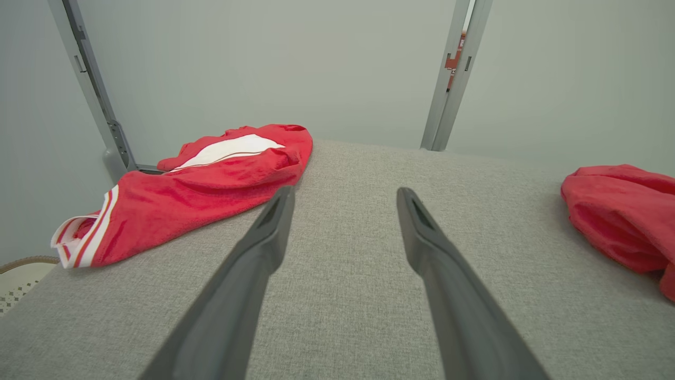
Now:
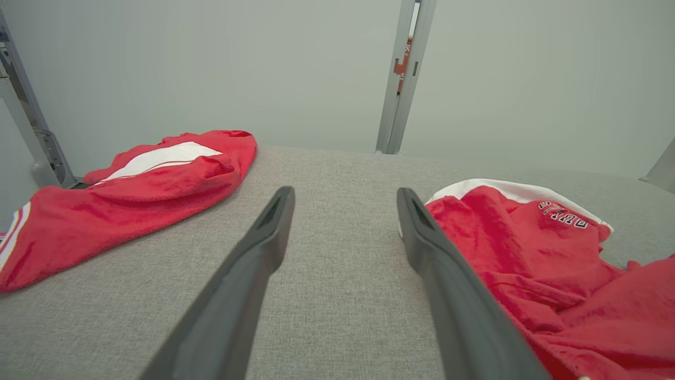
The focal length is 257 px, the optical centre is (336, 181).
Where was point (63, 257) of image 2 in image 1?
[151, 237]
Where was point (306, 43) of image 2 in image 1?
[357, 38]
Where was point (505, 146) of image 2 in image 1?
[562, 147]
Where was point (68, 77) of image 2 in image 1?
[133, 72]
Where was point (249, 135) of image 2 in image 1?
[303, 129]
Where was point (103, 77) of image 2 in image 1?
[164, 73]
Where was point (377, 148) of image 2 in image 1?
[422, 144]
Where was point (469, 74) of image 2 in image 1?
[526, 69]
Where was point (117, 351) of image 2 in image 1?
hidden
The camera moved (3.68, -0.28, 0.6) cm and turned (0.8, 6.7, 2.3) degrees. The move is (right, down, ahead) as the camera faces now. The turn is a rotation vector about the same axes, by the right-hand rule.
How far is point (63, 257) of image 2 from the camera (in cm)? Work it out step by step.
Same point in image 1: (151, 237)
Lens distortion: too large to triangulate
Depth ≈ 21.0 cm
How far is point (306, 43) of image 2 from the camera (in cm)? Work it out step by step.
Same point in image 1: (357, 38)
Lens distortion: small
Corrected for the turn = (357, 38) rotated by (-0.8, -6.7, -2.3) degrees = (321, 43)
Disparity in x = 321 - 306 = 15 px
Pixels from centre = 321 - 336 = -15 px
Depth = (focal length × move right - pixels from centre × move ahead) / disparity = (257 × 3.68 - (-15) × 0.6) / 15 = (945.76 - (-9)) / 15 = 954.76 / 15 = 63.7 cm
